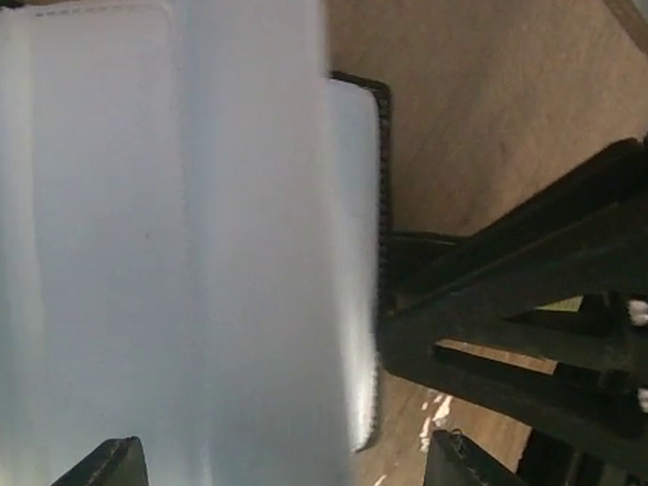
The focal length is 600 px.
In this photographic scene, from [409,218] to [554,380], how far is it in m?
0.067

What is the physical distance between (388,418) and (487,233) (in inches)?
2.62

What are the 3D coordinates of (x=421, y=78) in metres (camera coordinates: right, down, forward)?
(0.031, -0.053, 0.197)

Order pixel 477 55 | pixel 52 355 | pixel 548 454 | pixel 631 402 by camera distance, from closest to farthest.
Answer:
pixel 52 355 → pixel 631 402 → pixel 477 55 → pixel 548 454

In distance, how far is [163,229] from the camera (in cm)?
11.7

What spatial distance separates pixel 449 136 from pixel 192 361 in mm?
128

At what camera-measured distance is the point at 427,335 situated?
0.154 m

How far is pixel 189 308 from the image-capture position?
0.119m

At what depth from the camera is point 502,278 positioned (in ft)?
0.453

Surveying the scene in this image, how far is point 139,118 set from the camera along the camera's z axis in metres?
0.114

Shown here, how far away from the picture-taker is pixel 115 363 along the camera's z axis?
4.57 inches

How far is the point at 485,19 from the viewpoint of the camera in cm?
22.2

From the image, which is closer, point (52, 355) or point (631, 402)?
point (52, 355)

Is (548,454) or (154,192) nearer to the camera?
(154,192)

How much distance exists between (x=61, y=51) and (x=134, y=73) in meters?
0.014

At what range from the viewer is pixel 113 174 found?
0.114 metres

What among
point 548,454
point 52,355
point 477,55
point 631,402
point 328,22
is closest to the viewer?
point 52,355

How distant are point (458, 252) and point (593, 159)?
43mm

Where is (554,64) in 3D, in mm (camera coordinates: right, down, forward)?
(97, -76, 261)

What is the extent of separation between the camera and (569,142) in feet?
0.901

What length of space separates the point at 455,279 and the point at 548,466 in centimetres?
15.5

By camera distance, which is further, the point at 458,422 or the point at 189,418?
the point at 458,422

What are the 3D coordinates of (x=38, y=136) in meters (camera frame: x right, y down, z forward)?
(-0.054, -0.020, 0.110)
